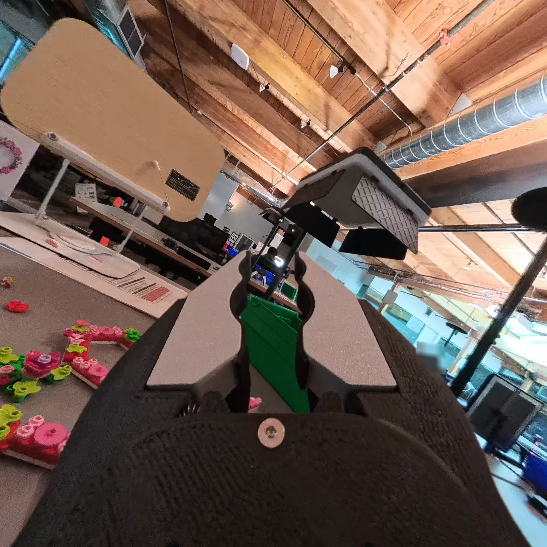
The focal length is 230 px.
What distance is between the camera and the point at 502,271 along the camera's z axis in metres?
4.549

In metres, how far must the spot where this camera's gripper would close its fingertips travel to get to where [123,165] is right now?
0.468

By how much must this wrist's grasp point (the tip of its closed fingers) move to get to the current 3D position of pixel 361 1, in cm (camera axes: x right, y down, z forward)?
(75.5, -230.6, 180.4)

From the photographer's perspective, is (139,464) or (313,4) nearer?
(139,464)

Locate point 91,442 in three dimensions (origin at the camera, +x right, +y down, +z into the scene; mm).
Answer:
(-42, 38, 52)

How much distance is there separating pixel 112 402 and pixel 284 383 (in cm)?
35.3

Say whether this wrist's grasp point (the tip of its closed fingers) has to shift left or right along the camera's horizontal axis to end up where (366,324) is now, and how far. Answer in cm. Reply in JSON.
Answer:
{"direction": "right", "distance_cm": 3.4}

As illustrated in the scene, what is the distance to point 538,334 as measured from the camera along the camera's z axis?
185.52 inches

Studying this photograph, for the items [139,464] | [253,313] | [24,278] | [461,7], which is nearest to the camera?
[139,464]

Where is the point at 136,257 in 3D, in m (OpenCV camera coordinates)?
(-1.890, -0.223, 3.176)

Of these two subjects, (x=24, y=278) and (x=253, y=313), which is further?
(x=253, y=313)

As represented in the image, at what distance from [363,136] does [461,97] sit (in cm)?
130.6

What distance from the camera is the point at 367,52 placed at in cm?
208.9

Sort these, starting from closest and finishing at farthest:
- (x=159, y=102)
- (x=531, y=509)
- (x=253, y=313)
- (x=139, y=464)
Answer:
(x=139, y=464) < (x=253, y=313) < (x=159, y=102) < (x=531, y=509)

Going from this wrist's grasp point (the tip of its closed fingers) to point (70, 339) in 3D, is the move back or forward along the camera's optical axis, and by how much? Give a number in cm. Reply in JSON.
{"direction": "forward", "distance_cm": 6.9}

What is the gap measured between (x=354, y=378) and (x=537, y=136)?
2856 millimetres

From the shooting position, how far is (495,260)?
4.463 m

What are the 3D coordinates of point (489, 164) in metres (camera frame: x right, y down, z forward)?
(1.948, -0.983, 2.066)

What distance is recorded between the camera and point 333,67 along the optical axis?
8.711 ft

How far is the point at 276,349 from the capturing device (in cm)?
40.0

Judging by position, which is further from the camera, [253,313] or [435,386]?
[253,313]

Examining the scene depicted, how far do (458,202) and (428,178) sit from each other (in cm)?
72.6

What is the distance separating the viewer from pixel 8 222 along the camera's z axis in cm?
39.0

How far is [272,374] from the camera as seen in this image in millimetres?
394

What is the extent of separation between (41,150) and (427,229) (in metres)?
5.942

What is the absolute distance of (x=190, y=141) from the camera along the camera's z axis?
1.746ft

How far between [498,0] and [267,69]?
228.2 centimetres
